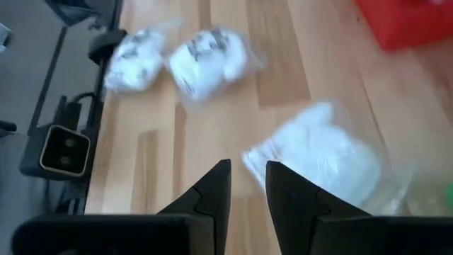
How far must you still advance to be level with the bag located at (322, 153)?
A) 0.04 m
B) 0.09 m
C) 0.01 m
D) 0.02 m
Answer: A) 0.04 m
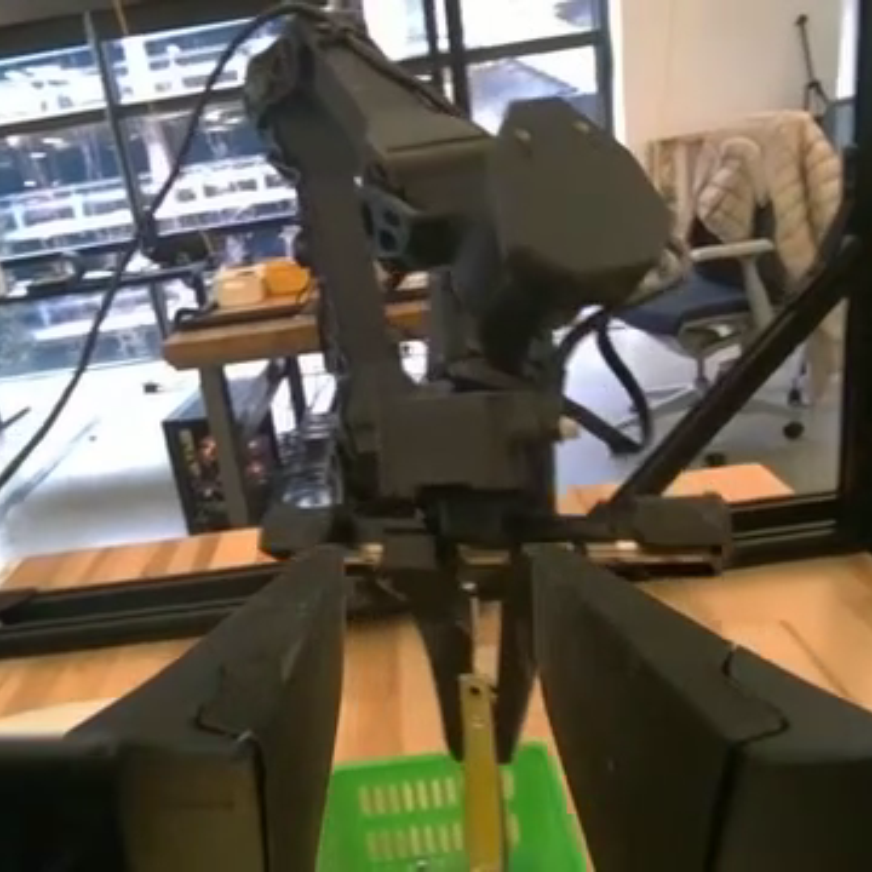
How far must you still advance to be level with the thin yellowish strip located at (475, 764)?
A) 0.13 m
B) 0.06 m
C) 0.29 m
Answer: A) 0.13 m
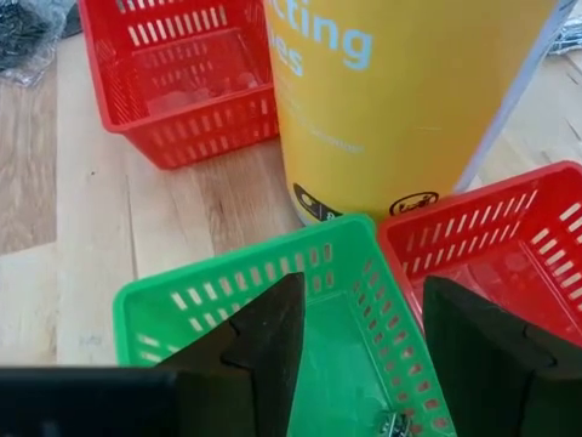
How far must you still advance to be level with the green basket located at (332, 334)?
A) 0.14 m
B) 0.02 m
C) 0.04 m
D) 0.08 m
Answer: D) 0.08 m
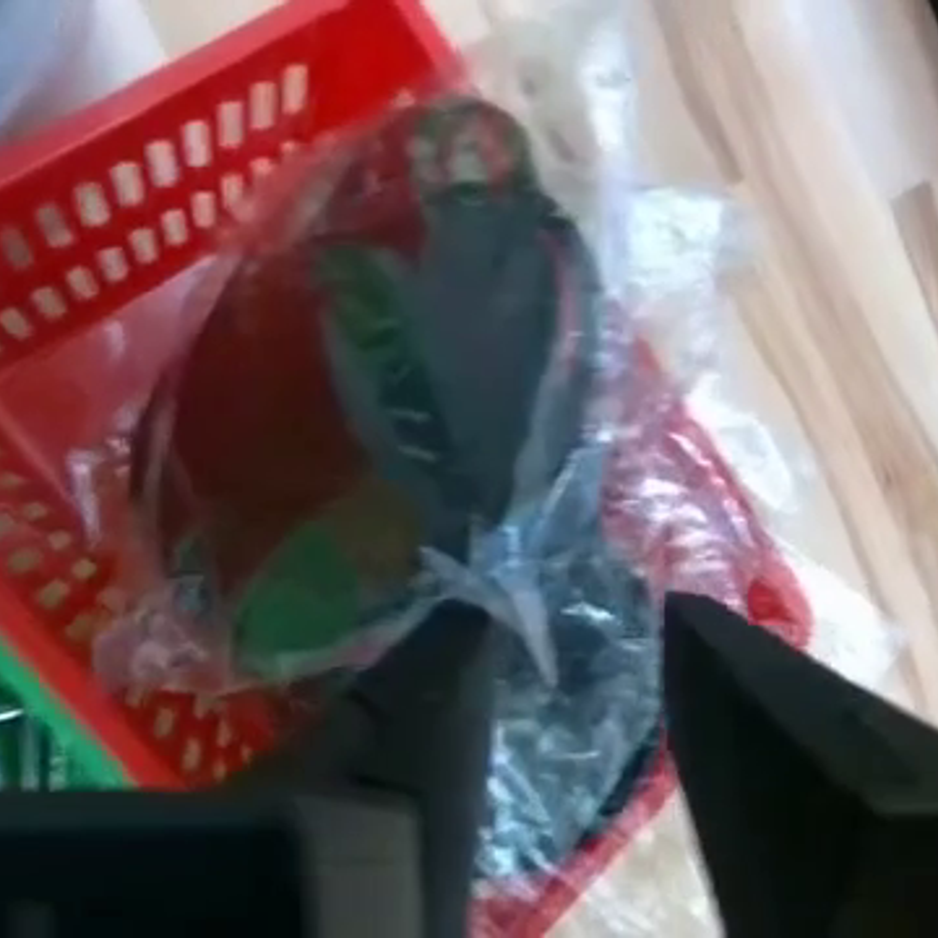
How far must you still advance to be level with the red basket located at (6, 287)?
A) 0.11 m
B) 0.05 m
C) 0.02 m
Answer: B) 0.05 m
